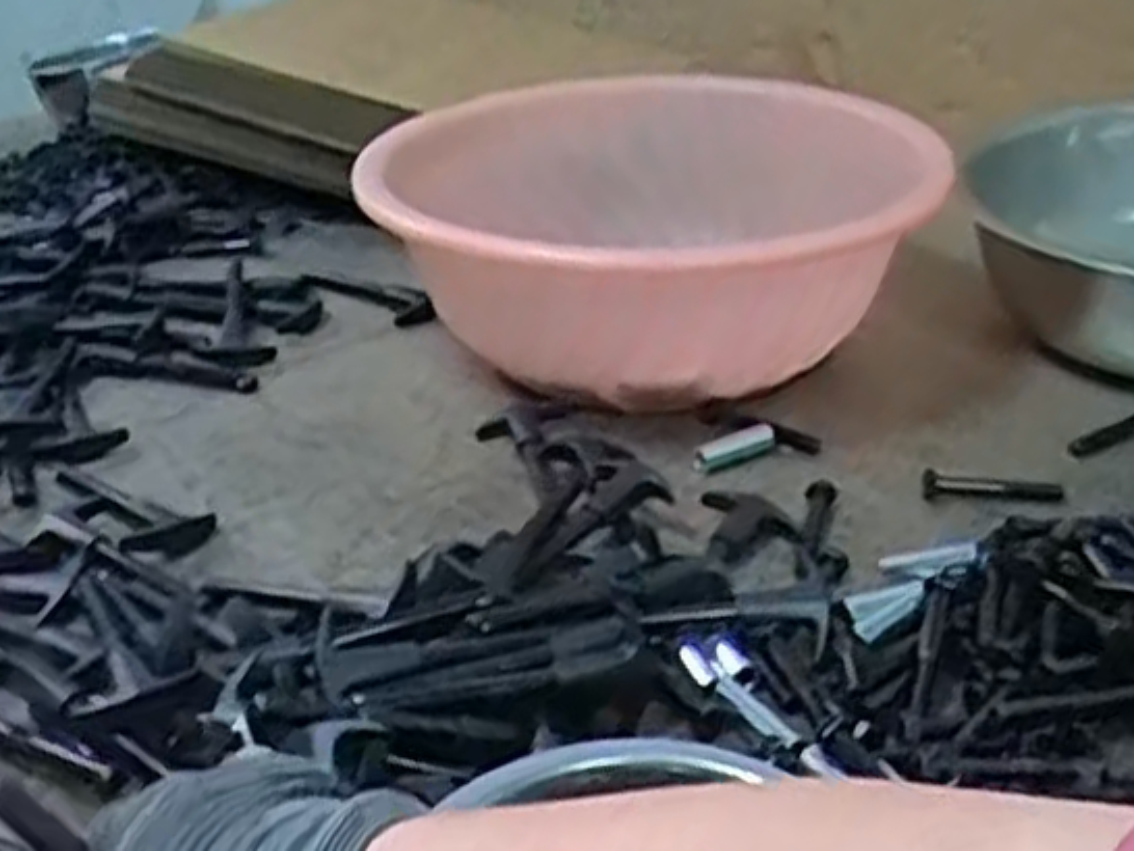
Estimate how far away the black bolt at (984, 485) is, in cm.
77.1
